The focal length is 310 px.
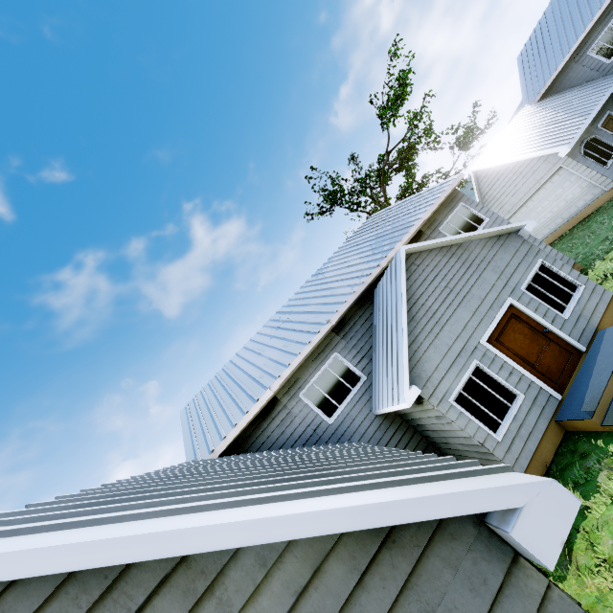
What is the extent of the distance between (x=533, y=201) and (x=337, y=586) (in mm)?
22279

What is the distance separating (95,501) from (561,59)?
94.0 feet

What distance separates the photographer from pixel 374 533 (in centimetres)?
218

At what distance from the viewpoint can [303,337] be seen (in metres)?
11.1

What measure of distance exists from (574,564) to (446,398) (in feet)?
10.7

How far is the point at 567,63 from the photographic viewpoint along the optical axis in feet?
61.5

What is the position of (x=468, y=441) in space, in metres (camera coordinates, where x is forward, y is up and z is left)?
(7.45, -3.27, -3.94)

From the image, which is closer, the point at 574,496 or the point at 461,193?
the point at 574,496

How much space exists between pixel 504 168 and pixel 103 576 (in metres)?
22.5

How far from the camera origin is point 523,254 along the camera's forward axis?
910cm

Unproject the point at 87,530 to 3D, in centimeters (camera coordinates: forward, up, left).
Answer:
(215, -157, 153)

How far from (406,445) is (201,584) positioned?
356 inches

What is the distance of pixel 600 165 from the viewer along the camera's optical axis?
15.2m

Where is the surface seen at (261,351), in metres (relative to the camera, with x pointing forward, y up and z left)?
(12.96, -1.92, 1.92)

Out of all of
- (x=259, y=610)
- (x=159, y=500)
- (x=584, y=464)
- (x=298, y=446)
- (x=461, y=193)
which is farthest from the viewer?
(x=461, y=193)

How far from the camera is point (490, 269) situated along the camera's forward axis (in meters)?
8.88

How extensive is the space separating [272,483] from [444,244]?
823 cm

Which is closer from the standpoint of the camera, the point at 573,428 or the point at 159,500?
the point at 159,500

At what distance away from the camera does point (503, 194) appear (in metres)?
18.9

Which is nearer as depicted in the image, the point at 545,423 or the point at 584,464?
the point at 584,464

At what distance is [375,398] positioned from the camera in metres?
9.75

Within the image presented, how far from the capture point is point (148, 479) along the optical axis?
4859 mm

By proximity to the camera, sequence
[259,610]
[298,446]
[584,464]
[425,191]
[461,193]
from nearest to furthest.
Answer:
[259,610], [584,464], [298,446], [461,193], [425,191]
